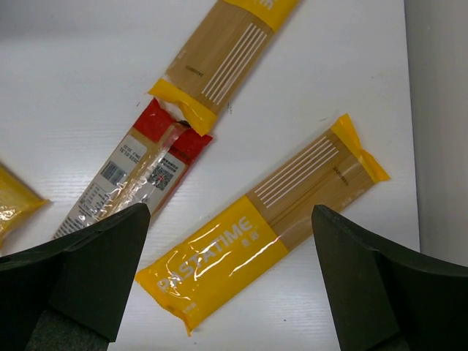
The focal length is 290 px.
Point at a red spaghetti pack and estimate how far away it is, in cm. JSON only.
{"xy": [143, 171], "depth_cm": 33.8}
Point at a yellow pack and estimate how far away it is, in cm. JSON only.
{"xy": [202, 273], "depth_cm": 32.9}
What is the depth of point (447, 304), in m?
0.053
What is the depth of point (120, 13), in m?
0.381
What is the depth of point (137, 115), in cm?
36.8
